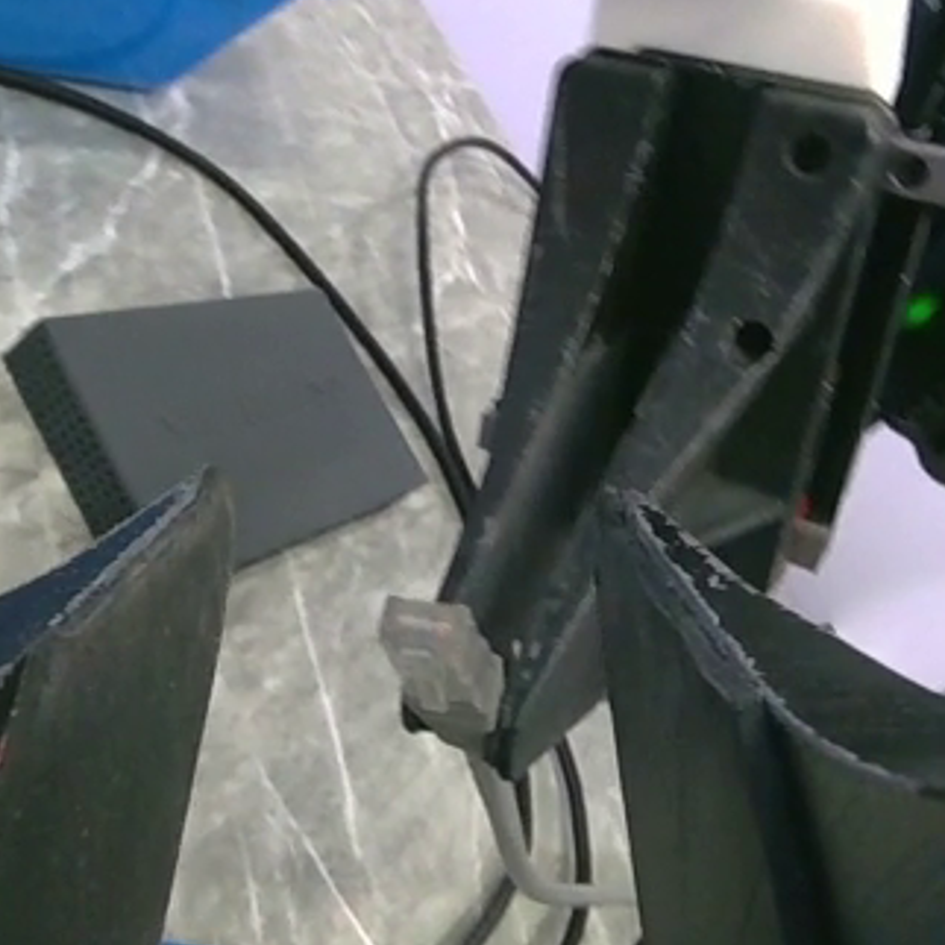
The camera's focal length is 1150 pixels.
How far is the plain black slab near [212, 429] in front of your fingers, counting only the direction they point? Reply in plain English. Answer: The plain black slab near [212, 429] is 161 mm ahead.
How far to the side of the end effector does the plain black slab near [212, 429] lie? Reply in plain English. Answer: About 83 mm left.
